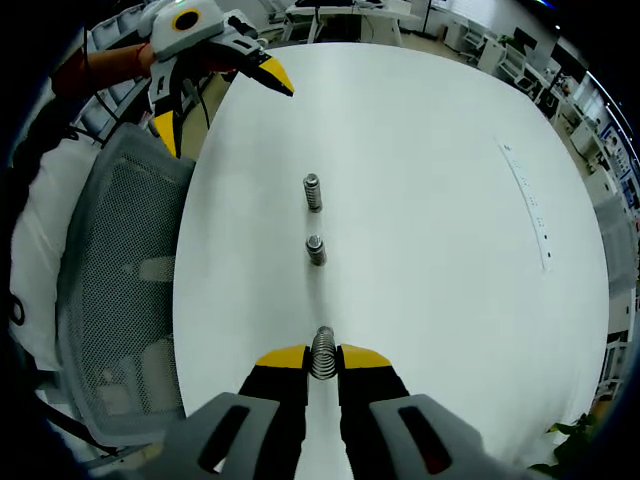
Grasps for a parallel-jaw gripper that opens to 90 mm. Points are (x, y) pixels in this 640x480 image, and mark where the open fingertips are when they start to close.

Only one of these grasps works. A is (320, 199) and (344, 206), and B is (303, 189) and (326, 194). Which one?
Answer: B

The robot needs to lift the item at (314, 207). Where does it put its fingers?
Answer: [[308, 214], [319, 177]]

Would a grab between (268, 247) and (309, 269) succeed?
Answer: No

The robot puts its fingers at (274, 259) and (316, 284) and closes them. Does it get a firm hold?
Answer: No

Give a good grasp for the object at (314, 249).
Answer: [[290, 258], [342, 246]]

